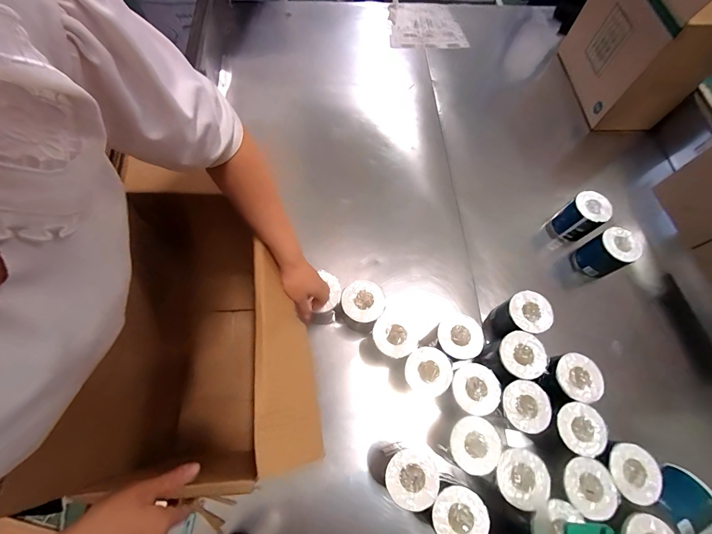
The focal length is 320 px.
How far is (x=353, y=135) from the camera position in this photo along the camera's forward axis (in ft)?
3.494

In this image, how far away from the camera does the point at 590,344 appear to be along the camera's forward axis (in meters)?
0.767

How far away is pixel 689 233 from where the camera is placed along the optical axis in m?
0.797

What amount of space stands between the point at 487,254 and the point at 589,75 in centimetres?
75.4

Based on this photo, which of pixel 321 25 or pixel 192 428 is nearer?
pixel 192 428

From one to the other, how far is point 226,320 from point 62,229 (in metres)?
0.547

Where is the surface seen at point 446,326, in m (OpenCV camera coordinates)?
(0.188, 0.123, 0.666)

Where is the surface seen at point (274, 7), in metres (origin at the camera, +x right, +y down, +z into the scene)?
(-0.300, -0.950, 1.173)

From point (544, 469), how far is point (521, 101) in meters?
1.254

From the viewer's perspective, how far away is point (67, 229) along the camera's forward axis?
225mm

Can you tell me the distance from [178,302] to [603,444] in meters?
0.894

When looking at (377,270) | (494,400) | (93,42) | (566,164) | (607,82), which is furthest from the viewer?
(566,164)

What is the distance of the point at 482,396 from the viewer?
610 millimetres

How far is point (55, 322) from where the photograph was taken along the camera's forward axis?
245mm

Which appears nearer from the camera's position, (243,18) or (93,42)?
(93,42)

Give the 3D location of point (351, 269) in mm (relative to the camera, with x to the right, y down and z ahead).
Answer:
(-11, 5, 832)

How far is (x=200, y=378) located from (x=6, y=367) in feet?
1.648

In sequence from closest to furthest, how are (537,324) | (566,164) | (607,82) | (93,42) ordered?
1. (93,42)
2. (537,324)
3. (607,82)
4. (566,164)

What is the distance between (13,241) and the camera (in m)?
0.203

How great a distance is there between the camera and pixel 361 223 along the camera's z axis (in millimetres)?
934

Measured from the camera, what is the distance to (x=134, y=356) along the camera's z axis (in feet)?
2.170

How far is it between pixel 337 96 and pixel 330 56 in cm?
16.4

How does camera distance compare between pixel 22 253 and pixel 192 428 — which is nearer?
pixel 22 253
